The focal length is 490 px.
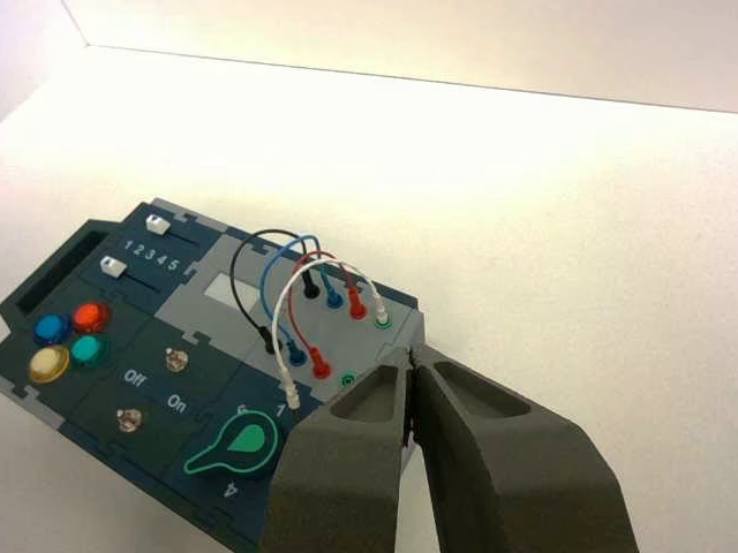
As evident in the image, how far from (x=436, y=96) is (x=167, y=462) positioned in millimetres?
562

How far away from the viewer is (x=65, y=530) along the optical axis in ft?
1.363

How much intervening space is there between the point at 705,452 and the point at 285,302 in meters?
0.361

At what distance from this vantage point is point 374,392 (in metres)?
0.101

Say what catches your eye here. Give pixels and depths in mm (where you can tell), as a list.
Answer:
- knob (246, 440): 327 mm
- open green socket (348, 381)

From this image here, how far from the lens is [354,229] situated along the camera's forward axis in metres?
0.563

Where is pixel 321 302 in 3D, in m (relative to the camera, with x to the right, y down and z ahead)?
(-0.039, 0.022, 0.409)

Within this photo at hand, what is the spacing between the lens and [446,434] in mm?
97

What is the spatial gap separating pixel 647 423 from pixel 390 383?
1.273ft

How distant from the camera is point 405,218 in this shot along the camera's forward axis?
0.564 m

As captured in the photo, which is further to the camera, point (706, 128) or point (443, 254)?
point (706, 128)

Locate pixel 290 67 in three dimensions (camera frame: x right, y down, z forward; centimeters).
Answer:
(-12.3, -32.8, 76.8)

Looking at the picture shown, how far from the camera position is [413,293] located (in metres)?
0.506

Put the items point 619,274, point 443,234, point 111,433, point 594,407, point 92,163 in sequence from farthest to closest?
point 92,163, point 443,234, point 619,274, point 594,407, point 111,433

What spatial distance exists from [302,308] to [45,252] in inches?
15.67

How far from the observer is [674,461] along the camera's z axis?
15.13 inches

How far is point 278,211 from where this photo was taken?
1.953 feet

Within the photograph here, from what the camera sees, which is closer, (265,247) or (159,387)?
(159,387)
